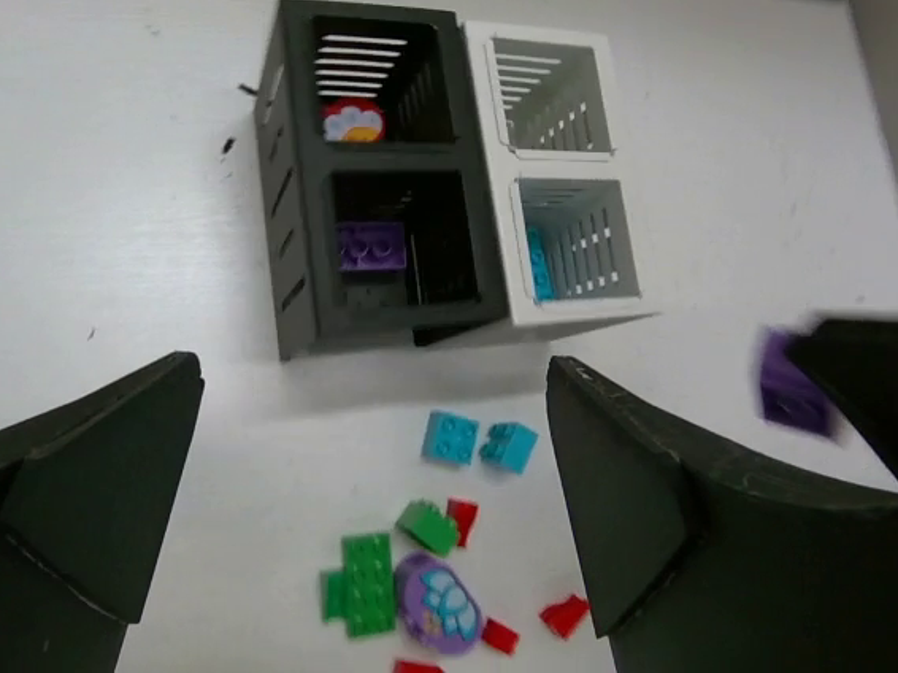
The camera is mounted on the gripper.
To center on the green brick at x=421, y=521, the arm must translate right.
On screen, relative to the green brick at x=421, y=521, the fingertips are higher.
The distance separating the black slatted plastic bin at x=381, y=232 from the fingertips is 28 cm.
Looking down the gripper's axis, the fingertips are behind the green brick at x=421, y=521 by 6 cm.
